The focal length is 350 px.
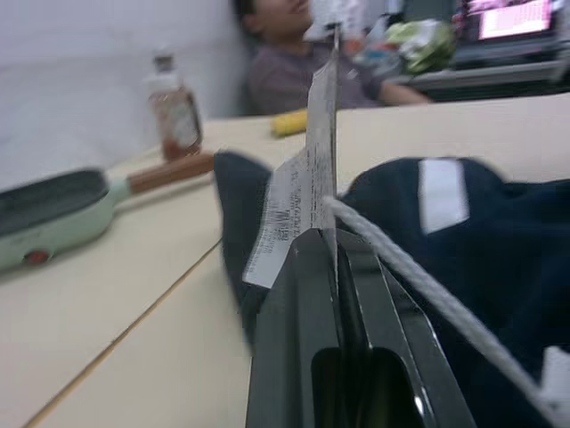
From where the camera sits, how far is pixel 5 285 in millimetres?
319

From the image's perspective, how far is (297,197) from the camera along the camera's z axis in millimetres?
135

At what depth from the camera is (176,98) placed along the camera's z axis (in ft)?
1.808

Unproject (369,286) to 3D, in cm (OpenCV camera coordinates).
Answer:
(1.6, 1.4, 6.7)

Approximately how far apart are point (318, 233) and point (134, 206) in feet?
1.390

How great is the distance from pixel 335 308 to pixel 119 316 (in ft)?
0.797

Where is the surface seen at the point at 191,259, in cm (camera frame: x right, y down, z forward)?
(-8.6, 4.0, 32.0)

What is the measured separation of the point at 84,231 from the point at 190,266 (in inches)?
5.58

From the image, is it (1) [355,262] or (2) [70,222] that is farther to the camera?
(2) [70,222]

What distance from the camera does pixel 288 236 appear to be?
138 mm

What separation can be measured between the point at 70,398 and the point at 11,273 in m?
0.206

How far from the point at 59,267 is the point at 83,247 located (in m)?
0.036

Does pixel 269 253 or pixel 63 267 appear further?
pixel 63 267

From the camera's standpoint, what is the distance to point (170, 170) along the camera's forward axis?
453 millimetres

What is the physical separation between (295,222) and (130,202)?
40.1 centimetres

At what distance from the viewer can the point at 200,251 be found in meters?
0.330

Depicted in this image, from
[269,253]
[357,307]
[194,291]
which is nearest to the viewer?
[357,307]

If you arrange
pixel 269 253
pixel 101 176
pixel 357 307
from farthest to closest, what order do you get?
pixel 101 176 → pixel 269 253 → pixel 357 307

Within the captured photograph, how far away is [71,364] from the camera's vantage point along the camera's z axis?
0.224 m

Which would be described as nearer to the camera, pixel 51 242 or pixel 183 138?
pixel 51 242

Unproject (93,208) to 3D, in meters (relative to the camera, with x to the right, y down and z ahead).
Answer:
(-0.201, -0.008, 0.366)

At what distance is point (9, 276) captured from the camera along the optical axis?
33.3 cm

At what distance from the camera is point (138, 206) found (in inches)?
17.86
